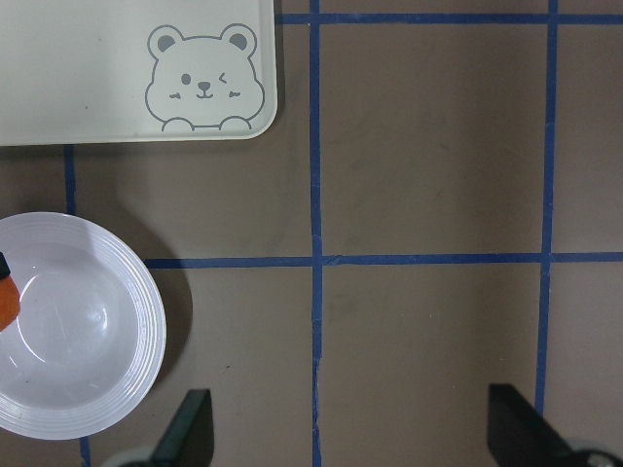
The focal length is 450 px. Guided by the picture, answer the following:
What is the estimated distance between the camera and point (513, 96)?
0.457 metres

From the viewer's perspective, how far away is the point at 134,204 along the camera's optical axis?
0.455 m

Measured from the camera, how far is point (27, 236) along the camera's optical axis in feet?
1.409

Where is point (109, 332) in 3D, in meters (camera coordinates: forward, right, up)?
(0.461, -0.213, -0.105)

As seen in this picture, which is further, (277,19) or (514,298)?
(514,298)

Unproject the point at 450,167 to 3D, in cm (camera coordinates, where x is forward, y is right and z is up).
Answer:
(46.2, 13.6, 6.4)

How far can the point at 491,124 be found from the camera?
459 millimetres

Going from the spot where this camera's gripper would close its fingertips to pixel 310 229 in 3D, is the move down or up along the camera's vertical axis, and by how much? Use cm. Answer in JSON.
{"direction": "up", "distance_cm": 6.1}

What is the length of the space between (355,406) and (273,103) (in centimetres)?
32.8

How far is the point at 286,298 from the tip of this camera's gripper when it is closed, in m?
0.312

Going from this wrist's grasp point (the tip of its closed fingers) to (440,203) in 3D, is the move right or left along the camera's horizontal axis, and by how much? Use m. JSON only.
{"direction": "right", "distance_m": 0.116}

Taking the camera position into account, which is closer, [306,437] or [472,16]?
[472,16]

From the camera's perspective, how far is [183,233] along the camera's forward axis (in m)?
0.459

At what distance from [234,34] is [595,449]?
0.587 meters

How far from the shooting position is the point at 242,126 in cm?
45.0

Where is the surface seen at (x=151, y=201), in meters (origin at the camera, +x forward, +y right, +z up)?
(0.455, -0.168, 0.029)

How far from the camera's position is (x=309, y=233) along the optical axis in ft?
1.520

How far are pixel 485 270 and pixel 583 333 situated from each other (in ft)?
0.425

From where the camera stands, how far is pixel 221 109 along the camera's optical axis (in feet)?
1.470

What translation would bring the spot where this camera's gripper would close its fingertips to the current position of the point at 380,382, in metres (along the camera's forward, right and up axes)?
(0.320, 0.056, -0.103)

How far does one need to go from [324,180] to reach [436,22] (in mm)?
193

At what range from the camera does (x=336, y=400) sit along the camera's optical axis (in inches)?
18.90

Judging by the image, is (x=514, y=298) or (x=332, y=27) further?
(x=514, y=298)

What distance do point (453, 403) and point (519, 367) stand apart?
0.266ft

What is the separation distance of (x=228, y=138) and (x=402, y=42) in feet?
0.652
